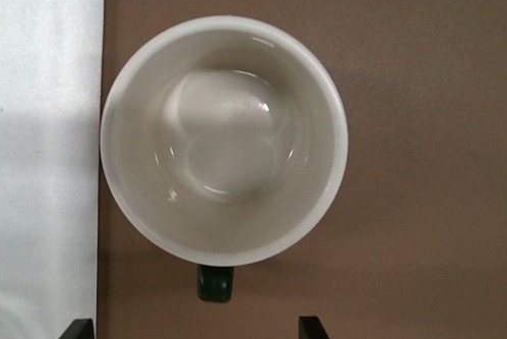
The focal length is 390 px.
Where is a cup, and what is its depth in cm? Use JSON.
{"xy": [224, 123], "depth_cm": 23.1}
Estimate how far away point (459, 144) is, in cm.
22.6
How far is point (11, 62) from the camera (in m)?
0.234
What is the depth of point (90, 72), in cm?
23.2
